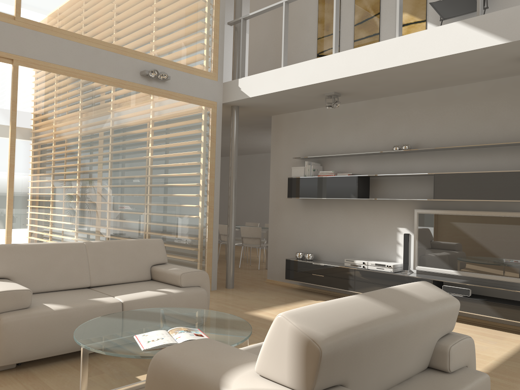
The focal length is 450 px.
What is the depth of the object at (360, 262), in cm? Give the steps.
Opposite edges: (344, 262), (372, 261)
Real size ≈ 37.1 cm
Size in pixels = sqrt((372 - 344)^2 + (262 - 261)^2) = 28 px
Depth = focal length * real size / size in pixels = 450 * 37.1 / 28 = 596.2 cm
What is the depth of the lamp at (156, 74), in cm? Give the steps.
Opposite edges: (140, 71), (169, 77)
Real size ≈ 37.2 cm
Size in pixels = sqrt((169 - 140)^2 + (77 - 71)^2) = 30 px
Depth = focal length * real size / size in pixels = 450 * 37.2 / 30 = 558.0 cm
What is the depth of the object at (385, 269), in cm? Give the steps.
Opposite edges: (368, 268), (403, 270)
Real size ≈ 44.1 cm
Size in pixels = sqrt((403 - 368)^2 + (270 - 268)^2) = 35 px
Depth = focal length * real size / size in pixels = 450 * 44.1 / 35 = 567.0 cm
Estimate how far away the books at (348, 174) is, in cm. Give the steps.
Opposite edges: (336, 174), (361, 174)
Real size ≈ 32.9 cm
Size in pixels = 361 - 336 = 25 px
Depth = focal length * real size / size in pixels = 450 * 32.9 / 25 = 592.2 cm
